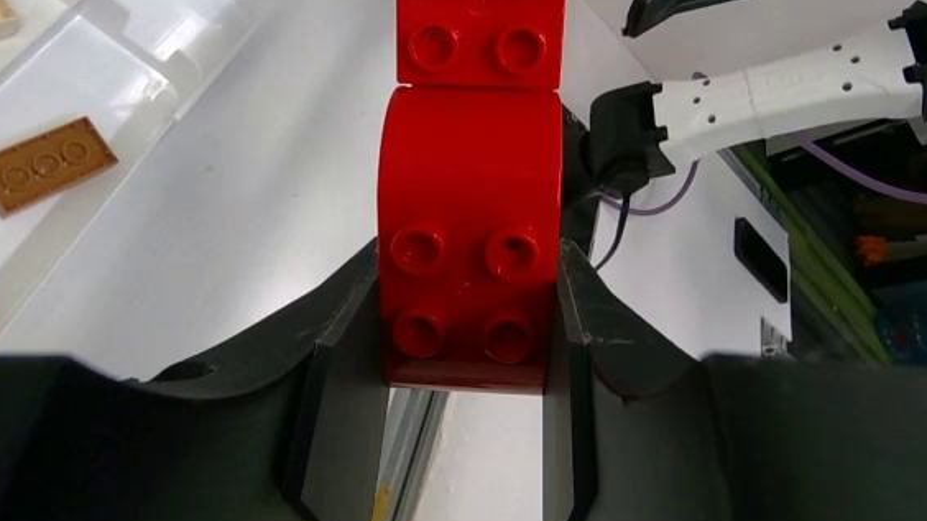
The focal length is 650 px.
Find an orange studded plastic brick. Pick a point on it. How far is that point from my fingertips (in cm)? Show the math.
Where the fingertips would meet: pixel (458, 255), depth ≈ 14.9 cm
Orange studded plastic brick: pixel (69, 153), depth ≈ 36.1 cm
Ahead = object depth - fingertip depth = 36.1 - 14.9 = 21.2 cm
Right of the fingertips ≈ -22.8 cm
Down from the fingertips ≈ -3.3 cm
Distance = √(ahead² + right² + down²) = √(21.2² + (-22.8)² + (-3.3)²) = 31.3 cm
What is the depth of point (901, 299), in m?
4.089
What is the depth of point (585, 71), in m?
0.794
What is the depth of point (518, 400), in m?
0.550
